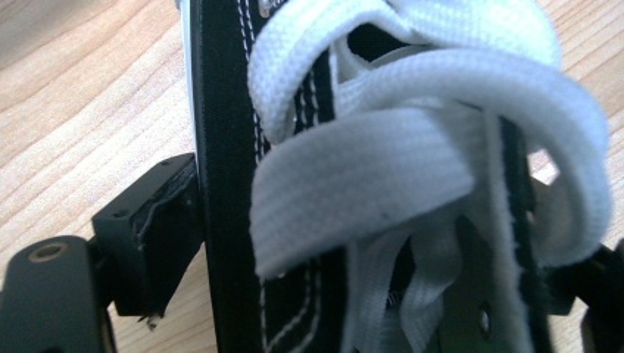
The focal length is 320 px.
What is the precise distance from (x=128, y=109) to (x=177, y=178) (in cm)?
4.7

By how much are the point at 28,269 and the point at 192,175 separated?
38mm

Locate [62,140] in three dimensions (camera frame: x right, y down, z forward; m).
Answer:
(-0.088, -0.013, 0.112)

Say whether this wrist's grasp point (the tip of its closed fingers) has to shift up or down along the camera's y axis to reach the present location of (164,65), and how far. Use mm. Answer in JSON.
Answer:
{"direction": "up", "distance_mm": 34}

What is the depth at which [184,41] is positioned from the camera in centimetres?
7.8

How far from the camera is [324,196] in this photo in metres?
0.044

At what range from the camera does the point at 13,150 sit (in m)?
0.112

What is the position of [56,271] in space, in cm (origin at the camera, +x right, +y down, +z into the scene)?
(-4.8, 1.8, 6.0)

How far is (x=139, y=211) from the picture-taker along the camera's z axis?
0.224 feet

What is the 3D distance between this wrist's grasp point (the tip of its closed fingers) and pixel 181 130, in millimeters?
52

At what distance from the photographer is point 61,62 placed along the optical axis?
110 mm

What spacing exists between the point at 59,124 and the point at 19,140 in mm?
15

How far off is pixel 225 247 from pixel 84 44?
3.48 inches

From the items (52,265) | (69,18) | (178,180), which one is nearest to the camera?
(52,265)

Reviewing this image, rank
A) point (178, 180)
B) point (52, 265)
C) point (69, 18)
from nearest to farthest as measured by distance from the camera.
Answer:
point (52, 265) < point (178, 180) < point (69, 18)

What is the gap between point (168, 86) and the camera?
0.111 meters

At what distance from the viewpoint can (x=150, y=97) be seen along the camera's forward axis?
0.111 metres

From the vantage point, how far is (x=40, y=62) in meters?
0.110

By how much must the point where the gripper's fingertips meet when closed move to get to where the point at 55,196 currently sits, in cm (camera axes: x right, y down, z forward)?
(-9.6, 1.2, 0.5)

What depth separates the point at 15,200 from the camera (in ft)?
0.369

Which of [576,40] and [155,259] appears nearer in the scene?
[155,259]

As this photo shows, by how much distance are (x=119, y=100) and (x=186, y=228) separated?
0.060m

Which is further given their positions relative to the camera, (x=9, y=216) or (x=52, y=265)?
(x=9, y=216)

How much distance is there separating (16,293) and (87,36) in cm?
9.2

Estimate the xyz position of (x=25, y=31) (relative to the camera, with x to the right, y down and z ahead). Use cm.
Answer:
(-9.9, -5.0, 11.0)

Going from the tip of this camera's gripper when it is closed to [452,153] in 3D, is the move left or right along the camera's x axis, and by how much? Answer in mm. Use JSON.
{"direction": "right", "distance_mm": 17}
